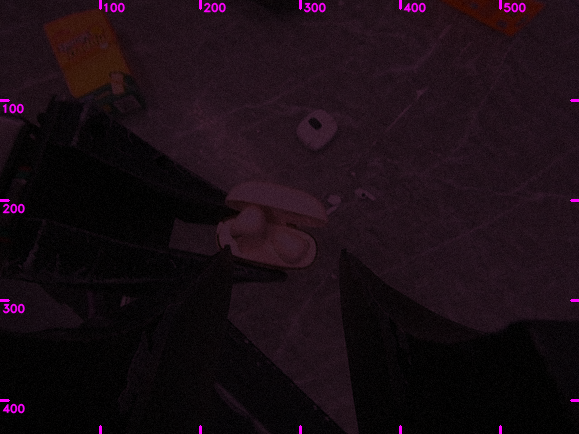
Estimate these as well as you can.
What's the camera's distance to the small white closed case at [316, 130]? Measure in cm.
47.0 centimetres

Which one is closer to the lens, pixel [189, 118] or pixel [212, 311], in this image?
Pixel [212, 311]

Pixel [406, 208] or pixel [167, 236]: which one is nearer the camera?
Pixel [167, 236]

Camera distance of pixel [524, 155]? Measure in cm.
52.5 centimetres

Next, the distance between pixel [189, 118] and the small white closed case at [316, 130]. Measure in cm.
17.1 centimetres

